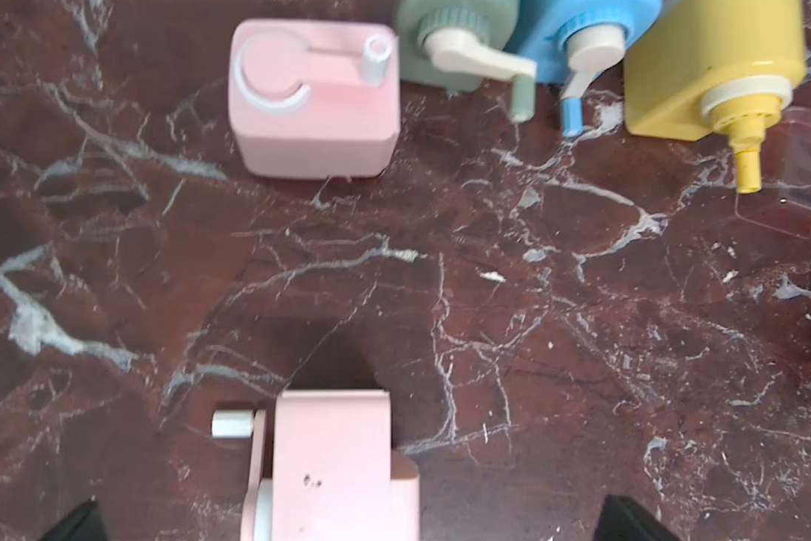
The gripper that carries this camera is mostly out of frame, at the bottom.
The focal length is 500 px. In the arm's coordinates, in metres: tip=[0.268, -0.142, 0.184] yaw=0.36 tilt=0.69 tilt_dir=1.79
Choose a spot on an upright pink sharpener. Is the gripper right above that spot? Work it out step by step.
Upright pink sharpener: at (312, 97)
Going straight down, the gripper lands at: (321, 424)
Offset right in the picture ≈ -0.007 m
Offset up in the picture ≈ 0.133 m
Picture right, in the arm's axes = (cos(yaw), sin(yaw)) = (cos(0.36), sin(0.36)) = (0.936, 0.352)
Picture up, in the arm's axes = (-sin(yaw), cos(yaw)) = (-0.352, 0.936)
Move = offset right * picture right + offset up * picture up = -0.007 * (0.936, 0.352) + 0.133 * (-0.352, 0.936) = (-0.053, 0.122) m
New position = tip + move = (0.268, -0.142) + (-0.053, 0.122) = (0.215, -0.020) m
Length of the move = sqrt((-0.053)^2 + 0.122^2) = 0.133 m
Lined up (within 0.02 m)? 0.133 >= 0.02, so no
